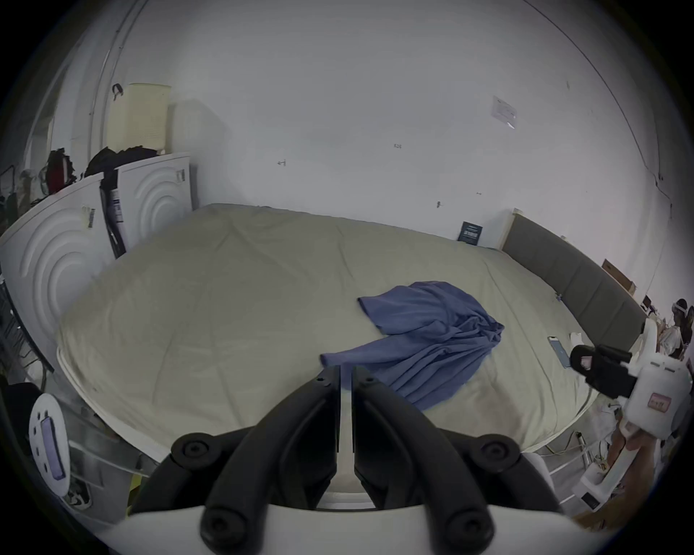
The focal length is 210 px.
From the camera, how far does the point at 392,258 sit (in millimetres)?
743

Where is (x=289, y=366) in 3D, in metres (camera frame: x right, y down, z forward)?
(-0.100, 0.152, 0.325)

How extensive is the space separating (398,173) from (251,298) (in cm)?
104.3

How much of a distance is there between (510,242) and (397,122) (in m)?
1.058

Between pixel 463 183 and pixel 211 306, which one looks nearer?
pixel 211 306

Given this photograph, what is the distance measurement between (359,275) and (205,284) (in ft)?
1.413

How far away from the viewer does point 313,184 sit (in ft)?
3.617

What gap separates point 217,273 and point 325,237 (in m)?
0.438

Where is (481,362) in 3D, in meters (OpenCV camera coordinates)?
(0.311, 0.196, 0.388)

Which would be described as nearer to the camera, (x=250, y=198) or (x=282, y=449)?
(x=282, y=449)

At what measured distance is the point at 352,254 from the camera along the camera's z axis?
0.717 meters

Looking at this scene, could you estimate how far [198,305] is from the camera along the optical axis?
0.386 m

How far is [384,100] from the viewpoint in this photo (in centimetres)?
83.8

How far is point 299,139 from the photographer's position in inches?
37.91

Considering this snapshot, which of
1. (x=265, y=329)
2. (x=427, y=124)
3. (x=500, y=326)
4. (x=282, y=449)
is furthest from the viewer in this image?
(x=427, y=124)

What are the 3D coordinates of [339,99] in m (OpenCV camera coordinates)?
(-0.045, -0.972, 0.842)

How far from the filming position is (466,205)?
45.25 inches

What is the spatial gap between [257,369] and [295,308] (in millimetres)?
171

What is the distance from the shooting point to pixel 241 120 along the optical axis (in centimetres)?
87.2

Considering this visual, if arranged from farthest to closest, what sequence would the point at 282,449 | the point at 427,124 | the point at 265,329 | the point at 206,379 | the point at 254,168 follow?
the point at 254,168, the point at 427,124, the point at 265,329, the point at 206,379, the point at 282,449

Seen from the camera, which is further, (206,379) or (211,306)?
(211,306)

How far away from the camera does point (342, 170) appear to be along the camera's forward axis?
1.064m

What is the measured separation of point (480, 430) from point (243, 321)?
20.09 inches
